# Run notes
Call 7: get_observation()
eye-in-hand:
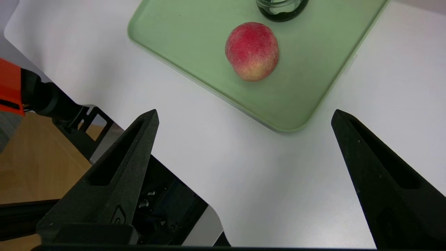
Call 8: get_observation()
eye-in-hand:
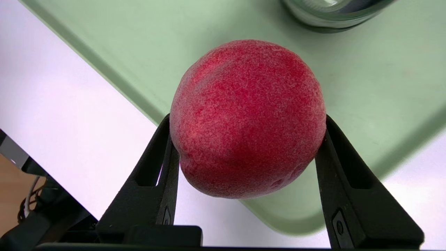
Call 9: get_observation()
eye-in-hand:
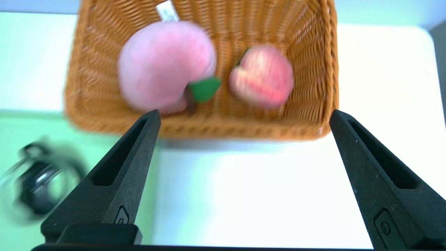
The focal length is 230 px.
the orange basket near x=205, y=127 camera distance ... 23.2cm.
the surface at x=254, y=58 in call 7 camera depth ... 28.0cm.
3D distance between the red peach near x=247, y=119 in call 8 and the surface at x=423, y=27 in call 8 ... 16.4cm.
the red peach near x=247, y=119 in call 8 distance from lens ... 8.2cm.
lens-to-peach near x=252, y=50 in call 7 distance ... 27.6cm.
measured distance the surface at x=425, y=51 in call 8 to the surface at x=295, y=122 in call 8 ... 14.6cm.
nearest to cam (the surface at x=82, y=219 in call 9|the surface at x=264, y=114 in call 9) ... The surface at x=82, y=219 in call 9.
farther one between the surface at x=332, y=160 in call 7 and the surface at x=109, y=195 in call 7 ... The surface at x=332, y=160 in call 7.
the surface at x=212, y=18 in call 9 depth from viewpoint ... 31.4cm.
